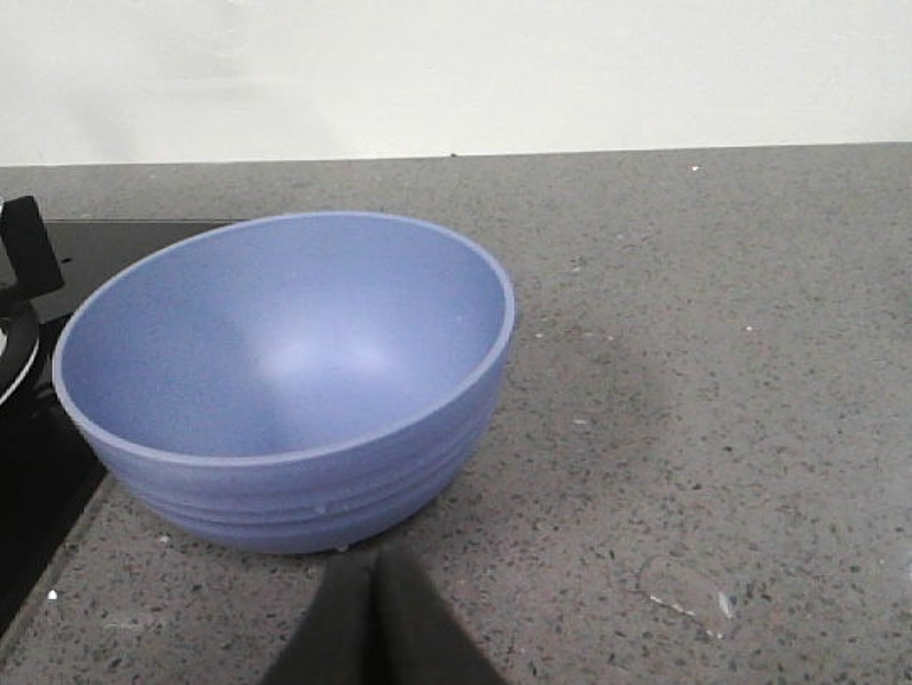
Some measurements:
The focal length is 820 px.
I need the width of the periwinkle ribbed bowl seen at (284, 378). I need it in cm. Format: JSON -> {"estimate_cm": 13}
